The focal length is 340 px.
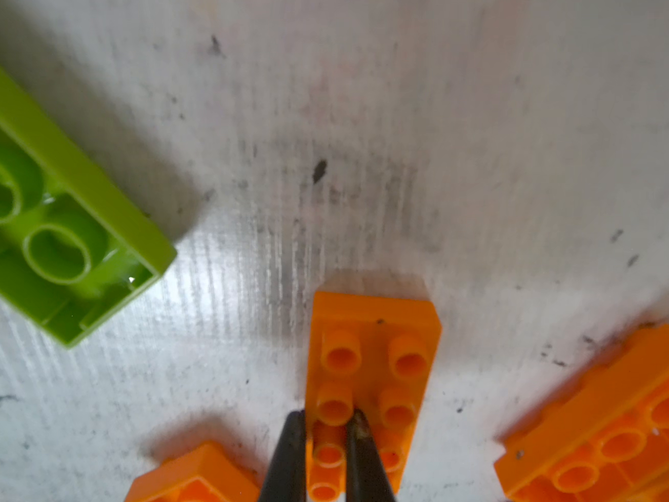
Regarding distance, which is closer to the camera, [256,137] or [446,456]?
[256,137]

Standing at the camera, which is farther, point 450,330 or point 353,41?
point 450,330

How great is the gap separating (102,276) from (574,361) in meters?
0.136

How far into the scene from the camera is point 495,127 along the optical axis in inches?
3.10

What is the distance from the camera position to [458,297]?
9.8 centimetres

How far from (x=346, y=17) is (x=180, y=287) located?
7.2cm

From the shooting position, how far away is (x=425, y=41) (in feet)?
0.231

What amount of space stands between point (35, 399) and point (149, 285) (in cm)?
6.8

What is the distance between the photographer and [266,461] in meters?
0.123

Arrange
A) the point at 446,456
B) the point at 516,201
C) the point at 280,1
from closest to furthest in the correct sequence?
the point at 280,1 → the point at 516,201 → the point at 446,456

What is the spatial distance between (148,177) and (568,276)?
11.2 cm

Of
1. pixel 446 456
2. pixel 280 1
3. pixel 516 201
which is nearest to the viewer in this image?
pixel 280 1

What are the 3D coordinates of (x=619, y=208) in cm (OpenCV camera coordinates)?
(7.3, -1.0, 8.9)

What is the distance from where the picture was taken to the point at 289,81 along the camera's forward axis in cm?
7.2

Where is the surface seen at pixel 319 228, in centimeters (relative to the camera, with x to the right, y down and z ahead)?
(-0.4, -0.5, 8.7)

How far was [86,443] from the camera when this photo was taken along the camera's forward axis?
0.113 m

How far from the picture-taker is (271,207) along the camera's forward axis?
0.274ft

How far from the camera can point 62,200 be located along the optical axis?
0.232 ft

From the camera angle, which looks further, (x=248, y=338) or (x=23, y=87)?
(x=248, y=338)

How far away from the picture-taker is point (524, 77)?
0.075 meters

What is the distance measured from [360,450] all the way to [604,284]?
0.263ft

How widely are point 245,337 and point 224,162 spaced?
4.7cm

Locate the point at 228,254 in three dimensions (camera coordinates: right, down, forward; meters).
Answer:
(-0.027, 0.001, 0.088)
